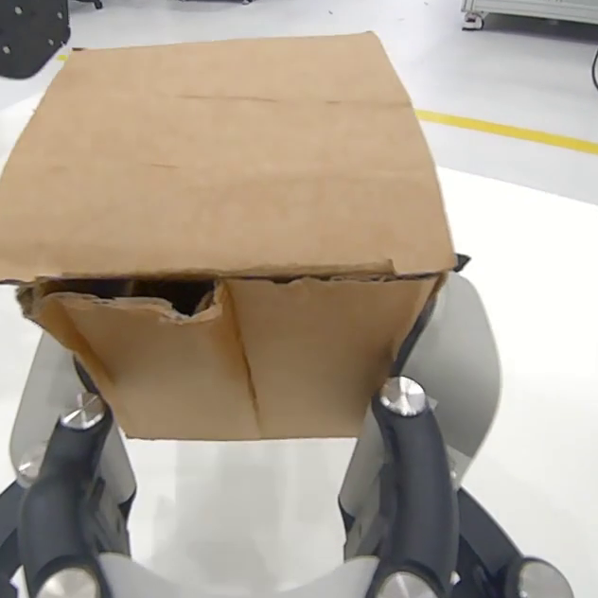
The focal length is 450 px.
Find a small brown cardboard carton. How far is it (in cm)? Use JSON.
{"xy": [223, 223], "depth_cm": 7.7}
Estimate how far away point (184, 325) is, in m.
0.081
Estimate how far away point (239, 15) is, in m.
3.099
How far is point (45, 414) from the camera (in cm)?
9.4
